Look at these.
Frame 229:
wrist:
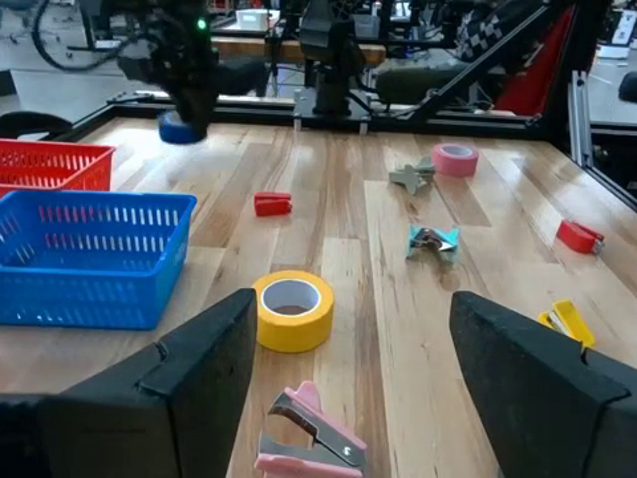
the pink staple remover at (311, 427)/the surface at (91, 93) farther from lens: The surface at (91, 93)
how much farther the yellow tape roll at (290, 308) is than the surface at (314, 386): 71 mm
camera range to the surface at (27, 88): 3233 mm
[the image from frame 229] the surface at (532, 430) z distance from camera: 74 mm
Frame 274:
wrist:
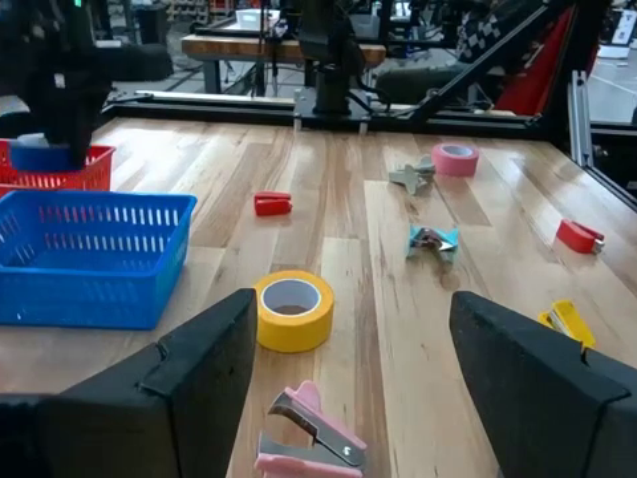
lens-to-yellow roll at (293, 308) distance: 319 mm
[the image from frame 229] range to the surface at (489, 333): 87 mm
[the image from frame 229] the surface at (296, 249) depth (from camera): 409 mm
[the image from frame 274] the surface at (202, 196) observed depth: 493 mm
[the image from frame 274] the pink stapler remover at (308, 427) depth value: 230 mm
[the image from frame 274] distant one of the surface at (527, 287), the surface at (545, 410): The surface at (527, 287)
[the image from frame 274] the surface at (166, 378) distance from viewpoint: 63 mm
